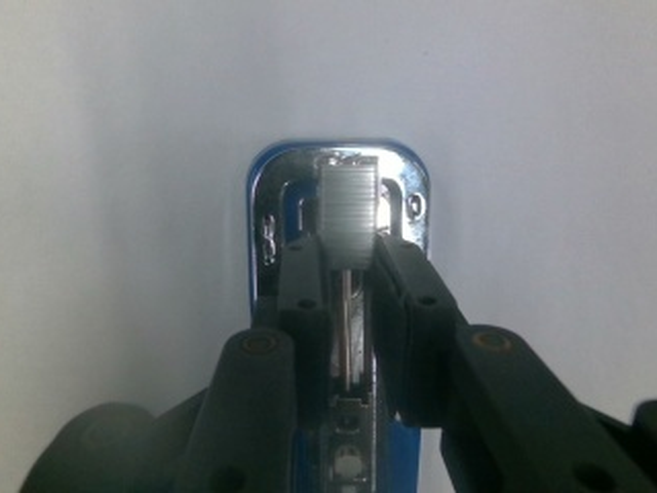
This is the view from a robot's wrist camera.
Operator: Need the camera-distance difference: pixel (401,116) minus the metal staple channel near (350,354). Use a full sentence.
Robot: How much farther pixel (401,116) is than the metal staple channel near (350,354) from the camera: 4.8 cm.
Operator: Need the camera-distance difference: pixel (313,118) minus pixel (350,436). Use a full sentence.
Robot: How much farther pixel (313,118) is than pixel (350,436) from the camera: 4.4 cm.
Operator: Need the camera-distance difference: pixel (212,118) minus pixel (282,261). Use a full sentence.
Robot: How much farther pixel (212,118) is than pixel (282,261) from the camera: 5.1 cm.
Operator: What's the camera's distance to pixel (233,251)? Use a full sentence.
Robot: In this image, the depth of pixel (233,251) is roughly 14.7 cm.
